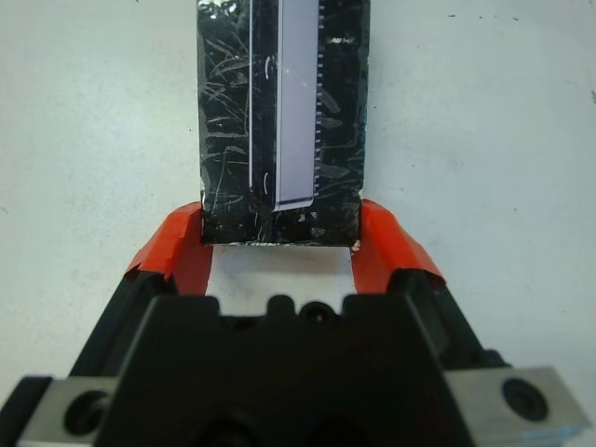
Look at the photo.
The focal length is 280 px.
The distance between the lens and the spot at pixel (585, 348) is 5 inches.
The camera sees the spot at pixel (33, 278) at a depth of 5 inches.
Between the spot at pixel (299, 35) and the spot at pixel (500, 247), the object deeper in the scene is the spot at pixel (500, 247).
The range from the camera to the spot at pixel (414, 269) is 3 inches.
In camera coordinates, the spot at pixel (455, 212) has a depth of 5 inches.
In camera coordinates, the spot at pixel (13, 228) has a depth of 5 inches.
